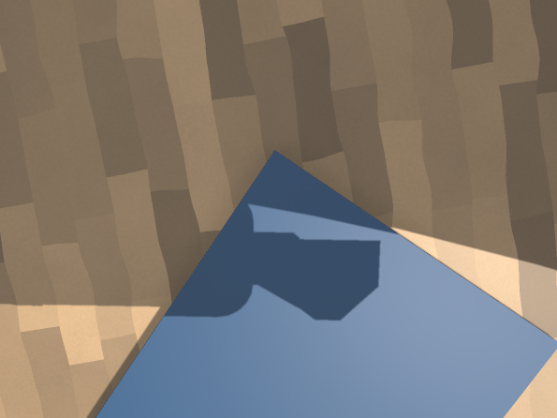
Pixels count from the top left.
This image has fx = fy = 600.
distance camera to the tile located at 323,333:
6.7 inches
viewer distance to the spot at 324,204:
6.5 inches
d(the tile located at 323,333, the spot at 324,204):
1.5 inches
